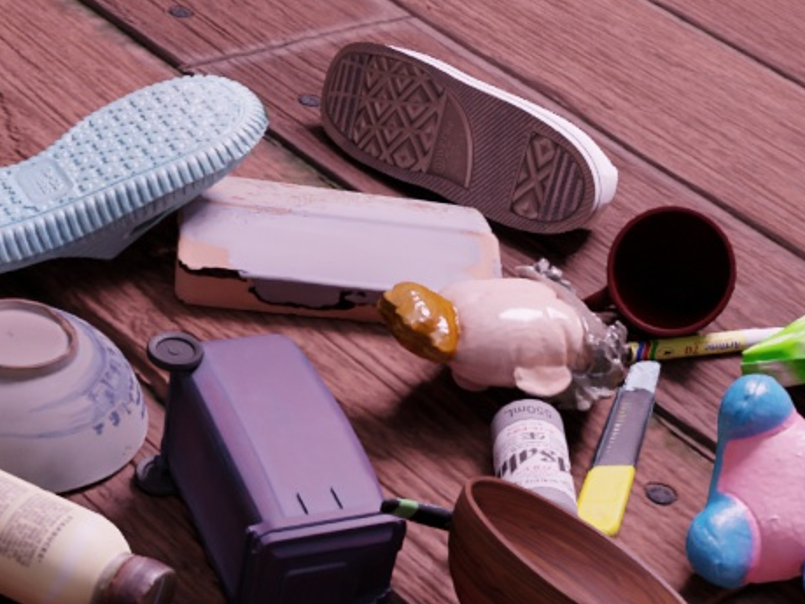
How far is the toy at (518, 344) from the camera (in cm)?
99.0
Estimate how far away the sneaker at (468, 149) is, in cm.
121.2
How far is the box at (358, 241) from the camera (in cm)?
109.0
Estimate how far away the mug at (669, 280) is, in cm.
111.0
